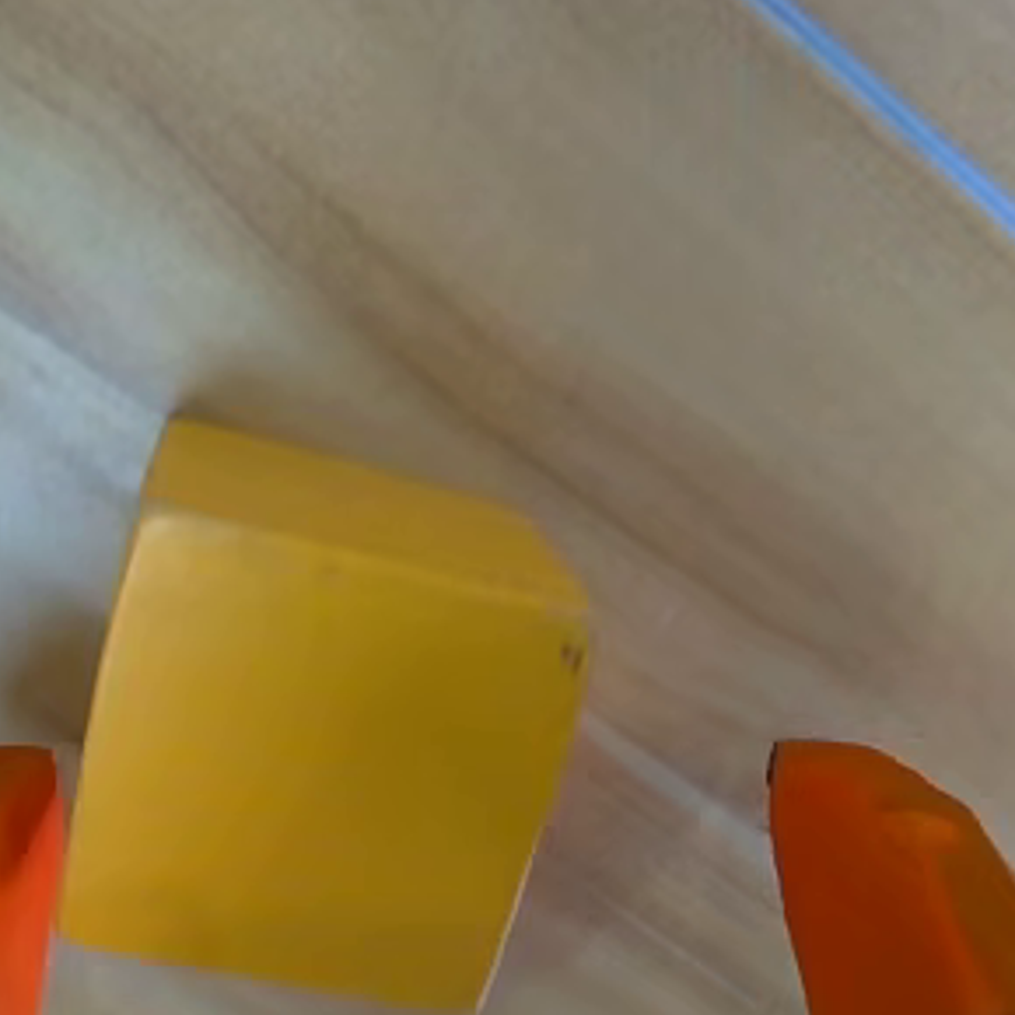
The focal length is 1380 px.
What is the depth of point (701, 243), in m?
0.138
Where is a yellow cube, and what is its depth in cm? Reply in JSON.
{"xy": [330, 764], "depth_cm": 11.4}
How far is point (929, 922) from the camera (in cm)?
11.6
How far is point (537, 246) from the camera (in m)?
0.137
